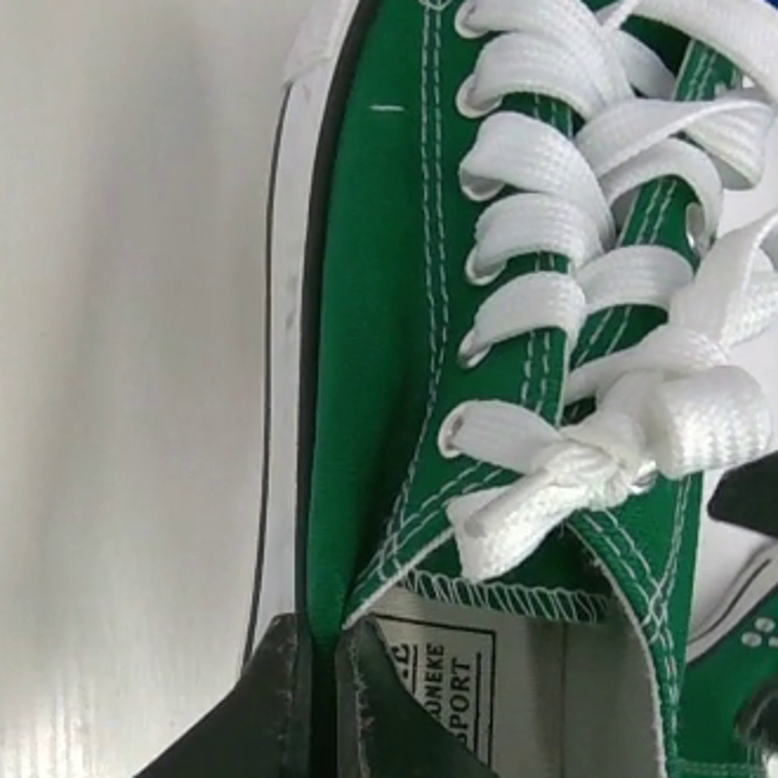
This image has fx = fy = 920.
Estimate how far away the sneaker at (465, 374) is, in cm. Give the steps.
True size ≈ 8.0 cm
Endpoints: (268, 346), (770, 418)
Size in pixels = √((770 - 268)² + (418 - 346)²) = 507 px
Depth = focal length × true size / size in pixels = 920 × 8.0 / 507 = 14.5 cm
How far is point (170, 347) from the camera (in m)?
0.28
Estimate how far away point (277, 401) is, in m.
0.16
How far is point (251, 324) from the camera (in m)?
0.30
